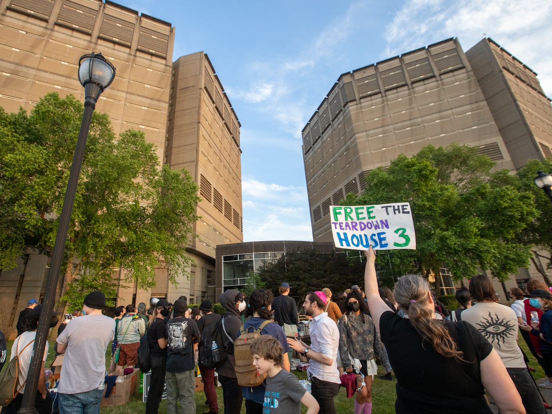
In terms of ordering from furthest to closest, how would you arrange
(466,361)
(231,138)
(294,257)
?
(231,138), (294,257), (466,361)

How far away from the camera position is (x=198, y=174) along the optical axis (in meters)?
32.1

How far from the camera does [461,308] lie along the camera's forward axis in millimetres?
5450

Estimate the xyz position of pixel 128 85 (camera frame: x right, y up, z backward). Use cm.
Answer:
(-1671, 1375, -3176)

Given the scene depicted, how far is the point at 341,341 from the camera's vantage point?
188 inches

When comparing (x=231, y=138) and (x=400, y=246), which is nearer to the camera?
(x=400, y=246)

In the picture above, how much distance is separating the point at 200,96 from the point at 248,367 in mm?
38004

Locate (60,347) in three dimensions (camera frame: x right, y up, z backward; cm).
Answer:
(-262, -171, -341)

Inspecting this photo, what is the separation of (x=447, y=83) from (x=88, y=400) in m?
48.7

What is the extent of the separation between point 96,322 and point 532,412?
524 centimetres

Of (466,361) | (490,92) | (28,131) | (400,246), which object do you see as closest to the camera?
(466,361)

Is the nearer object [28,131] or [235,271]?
[28,131]

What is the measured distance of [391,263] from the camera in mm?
22136

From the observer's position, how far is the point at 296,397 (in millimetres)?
2365

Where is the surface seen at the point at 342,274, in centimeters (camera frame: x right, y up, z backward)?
(619, -627, -2566)

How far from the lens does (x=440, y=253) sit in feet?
60.5

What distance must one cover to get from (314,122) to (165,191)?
4147 cm

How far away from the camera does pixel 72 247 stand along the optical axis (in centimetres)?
1684

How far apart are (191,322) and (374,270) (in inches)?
140

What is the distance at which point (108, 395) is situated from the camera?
584 centimetres

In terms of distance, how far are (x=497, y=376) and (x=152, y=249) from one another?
2017 centimetres

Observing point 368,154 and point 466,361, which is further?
point 368,154

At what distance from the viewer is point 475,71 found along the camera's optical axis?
39243 millimetres
